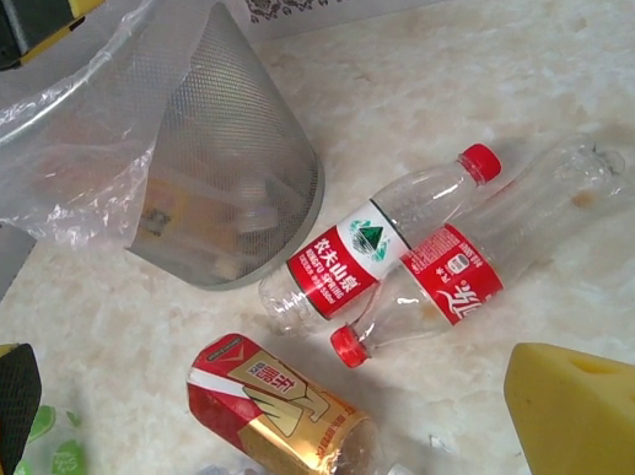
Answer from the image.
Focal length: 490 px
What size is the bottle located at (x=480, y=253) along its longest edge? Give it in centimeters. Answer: 25.6 cm
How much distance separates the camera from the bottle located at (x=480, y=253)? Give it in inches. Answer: 13.1 in
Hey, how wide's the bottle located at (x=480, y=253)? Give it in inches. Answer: 2.2 in
